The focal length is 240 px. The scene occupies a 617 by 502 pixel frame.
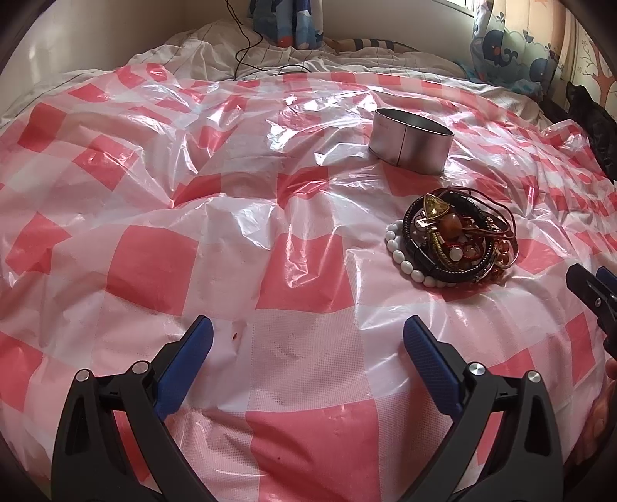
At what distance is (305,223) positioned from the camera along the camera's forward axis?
0.570ft

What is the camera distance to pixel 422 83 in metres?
0.43

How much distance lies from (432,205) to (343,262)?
3.38 inches

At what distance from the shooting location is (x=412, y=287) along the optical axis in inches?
5.80

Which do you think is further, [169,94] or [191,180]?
[169,94]

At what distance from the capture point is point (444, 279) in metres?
0.14

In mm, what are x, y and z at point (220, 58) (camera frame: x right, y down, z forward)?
(-261, -586, 508)

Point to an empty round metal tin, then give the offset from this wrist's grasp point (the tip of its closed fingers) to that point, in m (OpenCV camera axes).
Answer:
(410, 140), offset (0.106, -0.148, 0.077)

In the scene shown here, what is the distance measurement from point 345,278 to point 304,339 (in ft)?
0.15

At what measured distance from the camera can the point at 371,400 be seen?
91mm

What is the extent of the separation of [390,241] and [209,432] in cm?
17.2

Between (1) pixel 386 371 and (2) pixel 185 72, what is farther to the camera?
(2) pixel 185 72

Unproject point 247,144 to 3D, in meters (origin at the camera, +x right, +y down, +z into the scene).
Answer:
(-0.064, -0.116, 0.234)

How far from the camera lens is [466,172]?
23.9 centimetres

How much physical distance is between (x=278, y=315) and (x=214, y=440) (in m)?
0.08

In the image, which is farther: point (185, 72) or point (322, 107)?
point (185, 72)

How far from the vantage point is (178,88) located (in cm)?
34.6

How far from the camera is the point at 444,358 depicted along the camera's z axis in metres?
0.07
